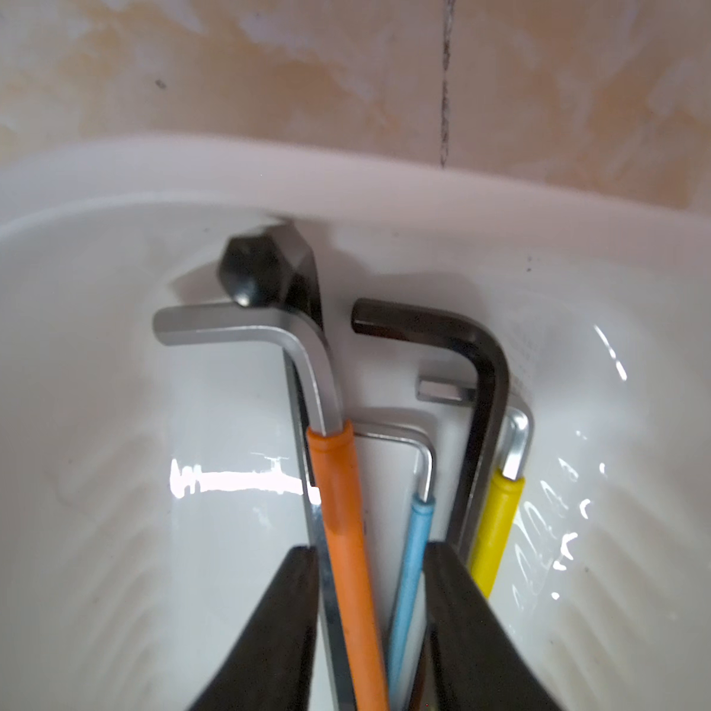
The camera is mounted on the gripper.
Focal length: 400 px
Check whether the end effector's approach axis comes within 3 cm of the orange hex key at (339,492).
yes

